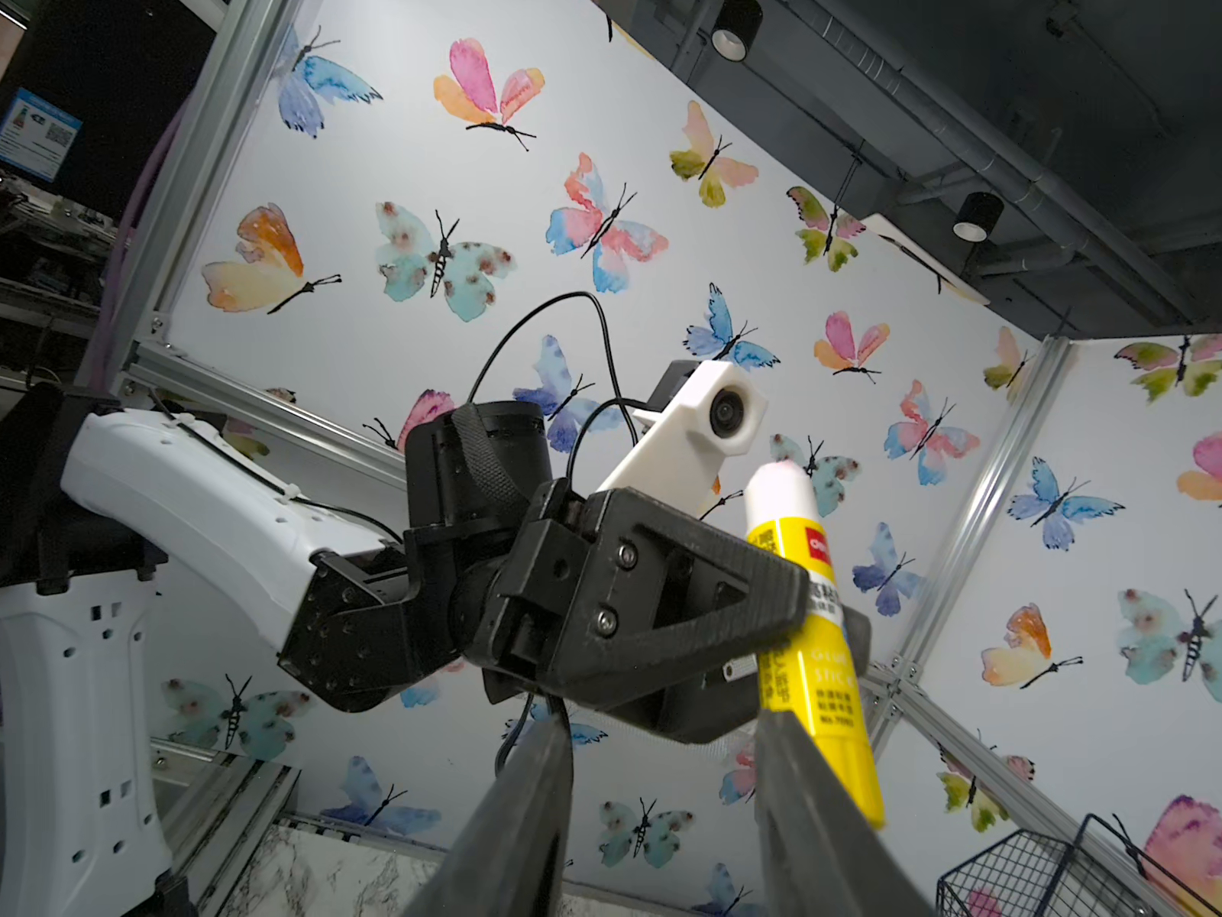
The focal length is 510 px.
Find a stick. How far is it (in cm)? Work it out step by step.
Pixel: (835, 691)
Endpoints: (758, 659), (846, 640)
Size in the image = sqrt((846 - 758)**2 + (659 - 640)**2) = 90 px
Physical size ~ 2.2 cm
Depth = focal length * physical size / size in the image = 510 * 2.2 / 90 = 12.5 cm
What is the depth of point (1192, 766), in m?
0.50
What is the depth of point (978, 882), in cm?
60.6
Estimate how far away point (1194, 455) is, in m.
0.59
